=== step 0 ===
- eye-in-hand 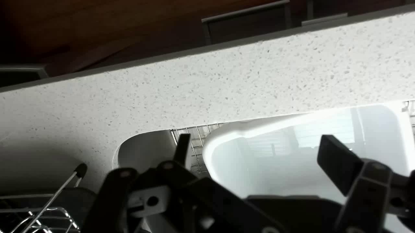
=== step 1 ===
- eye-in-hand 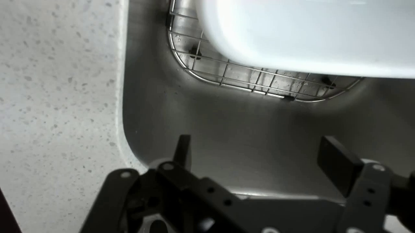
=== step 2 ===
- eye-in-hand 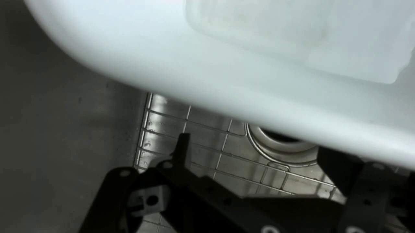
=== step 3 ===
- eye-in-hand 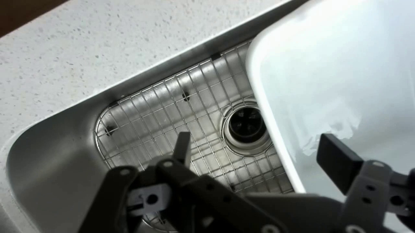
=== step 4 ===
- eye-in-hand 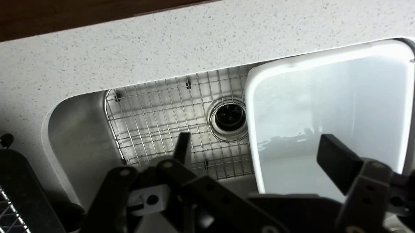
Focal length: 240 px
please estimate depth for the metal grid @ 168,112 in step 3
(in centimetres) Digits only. 56.4
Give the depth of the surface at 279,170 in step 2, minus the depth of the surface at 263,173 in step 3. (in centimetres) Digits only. -27.5
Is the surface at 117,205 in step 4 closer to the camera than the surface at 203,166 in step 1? yes
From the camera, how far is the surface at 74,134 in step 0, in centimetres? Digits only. 38.3
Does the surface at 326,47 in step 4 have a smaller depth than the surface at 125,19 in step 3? no
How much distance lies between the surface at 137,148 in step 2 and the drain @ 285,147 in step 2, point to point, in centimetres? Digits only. 21.5
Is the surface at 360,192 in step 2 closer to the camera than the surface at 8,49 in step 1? yes
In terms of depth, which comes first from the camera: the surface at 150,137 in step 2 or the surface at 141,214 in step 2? surface at 141,214 in step 2
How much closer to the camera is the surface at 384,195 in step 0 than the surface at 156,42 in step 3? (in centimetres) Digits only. 17.8
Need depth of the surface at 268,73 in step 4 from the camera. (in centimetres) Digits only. 42.7
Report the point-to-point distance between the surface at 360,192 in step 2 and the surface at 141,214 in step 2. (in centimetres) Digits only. 9.4
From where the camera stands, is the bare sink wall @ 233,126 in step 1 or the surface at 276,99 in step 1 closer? bare sink wall @ 233,126 in step 1
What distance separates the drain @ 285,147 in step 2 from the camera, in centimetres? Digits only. 34.3
